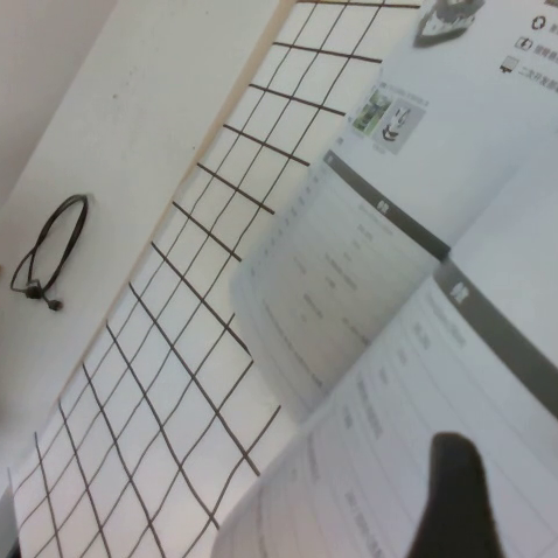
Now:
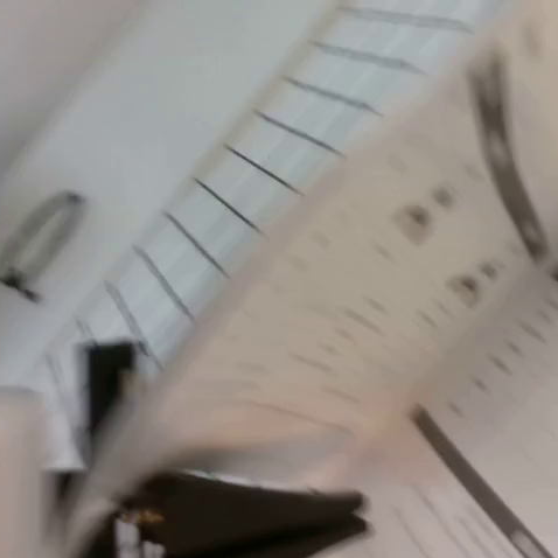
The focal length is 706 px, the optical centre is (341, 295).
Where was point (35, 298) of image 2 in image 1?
[57, 307]
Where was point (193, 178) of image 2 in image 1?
[195, 163]
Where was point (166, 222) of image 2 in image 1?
[174, 210]
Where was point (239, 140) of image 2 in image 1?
[233, 114]
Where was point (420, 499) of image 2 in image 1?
hidden
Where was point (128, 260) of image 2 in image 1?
[142, 256]
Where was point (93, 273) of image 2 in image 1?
[110, 274]
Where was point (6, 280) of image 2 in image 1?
[28, 293]
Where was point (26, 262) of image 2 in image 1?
[44, 271]
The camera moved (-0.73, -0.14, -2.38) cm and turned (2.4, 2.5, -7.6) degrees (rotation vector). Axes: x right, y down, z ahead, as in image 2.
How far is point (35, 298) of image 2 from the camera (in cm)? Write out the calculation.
Match in image 1: (57, 307)
Lens distortion: small
Without the rotation = (57, 307) rotated by (-2.4, -2.5, 7.6) degrees = (19, 297)
Disparity in x = 19 − 35 = -16 px
Pixels from centre = 19 − 341 = -322 px
Depth = (focal length × move right − pixels from centre × move ahead) ÷ disparity = (706 × (-0.73) − (-322) × (-2.38)) ÷ (-16) = (-515.38 − 766.36) ÷ (-16) = -1281.74 ÷ (-16) = 80.1 cm
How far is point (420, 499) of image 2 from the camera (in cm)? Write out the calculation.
Match in image 1: hidden, so can't triangulate
Depth by eye ≈ 30.3 cm
